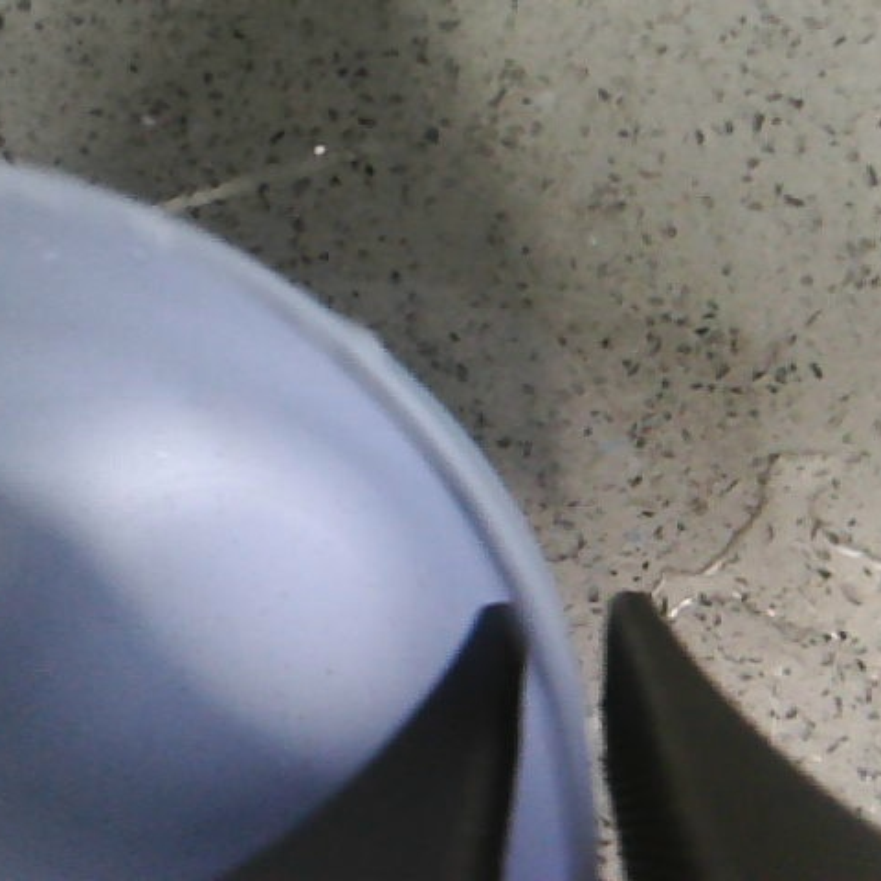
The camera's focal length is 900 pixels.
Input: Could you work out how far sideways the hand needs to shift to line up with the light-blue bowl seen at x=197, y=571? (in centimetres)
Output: Left: 6.8 cm.
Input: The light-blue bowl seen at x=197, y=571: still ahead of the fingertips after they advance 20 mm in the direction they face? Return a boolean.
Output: True
